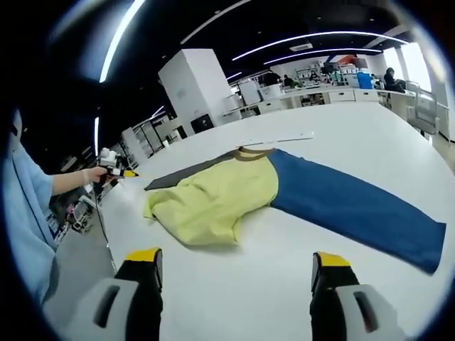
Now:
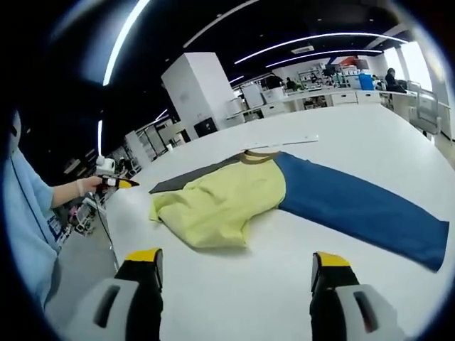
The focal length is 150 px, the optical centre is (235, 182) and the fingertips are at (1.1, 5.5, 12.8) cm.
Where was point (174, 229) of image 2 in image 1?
[167, 226]
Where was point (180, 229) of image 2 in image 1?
[173, 226]
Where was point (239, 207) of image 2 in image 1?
[231, 204]
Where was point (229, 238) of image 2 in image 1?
[220, 235]
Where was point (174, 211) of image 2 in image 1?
[168, 208]
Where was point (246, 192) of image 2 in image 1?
[238, 189]
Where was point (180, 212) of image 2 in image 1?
[173, 209]
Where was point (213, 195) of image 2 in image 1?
[206, 191]
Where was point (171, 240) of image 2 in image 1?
[166, 238]
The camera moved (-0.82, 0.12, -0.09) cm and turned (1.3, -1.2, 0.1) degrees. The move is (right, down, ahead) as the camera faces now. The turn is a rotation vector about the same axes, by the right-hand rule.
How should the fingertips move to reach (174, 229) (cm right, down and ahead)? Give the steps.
Match in image 1: (167, 226)
Lens distortion: small
Corrected for the turn = (167, 226) rotated by (-1.3, 1.2, -0.1) degrees = (170, 229)
Parallax in x = 170 − 174 = -4 px, too small to triangulate
Depth by eye ≈ 28.6 cm
Right of the camera ≈ -12.7 cm
Down from the camera ≈ 9.9 cm
Offset = (right, down, depth) − fingertips = (-12.7, 9.9, 28.6) − (1.1, 5.5, 12.8) = (-13.8, 4.4, 15.8) cm
Between the fingers? no
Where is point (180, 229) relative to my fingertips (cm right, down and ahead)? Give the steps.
Match in image 1: (173, 226)
Lens distortion: small
Corrected for the turn = (173, 226) rotated by (-1.3, 1.2, -0.1) degrees = (176, 229)
Parallax in x = 176 − 180 = -4 px, too small to triangulate
Depth by eye ≈ 26.7 cm
Right of the camera ≈ -10.5 cm
Down from the camera ≈ 8.9 cm
Offset = (right, down, depth) − fingertips = (-10.5, 8.9, 26.7) − (1.1, 5.5, 12.8) = (-11.6, 3.4, 13.9) cm
Between the fingers? no
